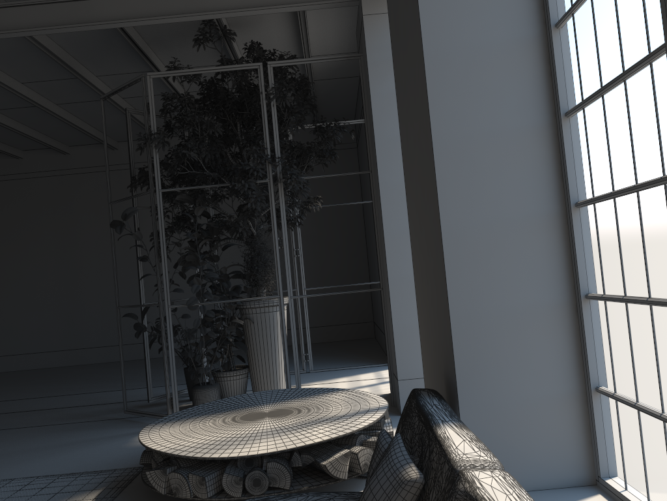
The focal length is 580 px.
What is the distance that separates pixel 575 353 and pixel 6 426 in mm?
6040

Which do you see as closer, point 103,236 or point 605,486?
point 605,486

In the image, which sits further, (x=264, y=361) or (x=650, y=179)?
(x=264, y=361)

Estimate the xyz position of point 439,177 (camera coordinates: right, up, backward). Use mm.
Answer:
(449, 311, -2452)

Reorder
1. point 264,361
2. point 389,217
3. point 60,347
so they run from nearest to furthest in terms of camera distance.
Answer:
point 389,217
point 264,361
point 60,347

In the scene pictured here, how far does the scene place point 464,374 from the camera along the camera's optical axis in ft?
7.93

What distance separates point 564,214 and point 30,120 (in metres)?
9.61

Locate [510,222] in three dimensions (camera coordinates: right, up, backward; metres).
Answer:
(0.75, 0.12, -2.44)

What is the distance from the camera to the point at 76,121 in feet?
31.7

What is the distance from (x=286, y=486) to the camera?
3166 mm

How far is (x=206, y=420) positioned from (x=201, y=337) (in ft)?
7.61

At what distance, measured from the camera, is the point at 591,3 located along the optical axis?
6.96 ft

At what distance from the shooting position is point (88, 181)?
11469mm

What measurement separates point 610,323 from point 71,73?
727 cm

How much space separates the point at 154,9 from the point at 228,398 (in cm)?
369

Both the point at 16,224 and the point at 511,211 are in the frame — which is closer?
the point at 511,211

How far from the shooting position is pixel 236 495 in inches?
124

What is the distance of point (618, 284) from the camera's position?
212cm

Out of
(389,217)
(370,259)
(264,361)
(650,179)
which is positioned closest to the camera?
(650,179)

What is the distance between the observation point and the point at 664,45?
168cm

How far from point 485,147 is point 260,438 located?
2125 mm

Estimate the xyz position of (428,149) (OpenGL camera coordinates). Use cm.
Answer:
(42, 45, -257)

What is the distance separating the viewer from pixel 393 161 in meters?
5.19
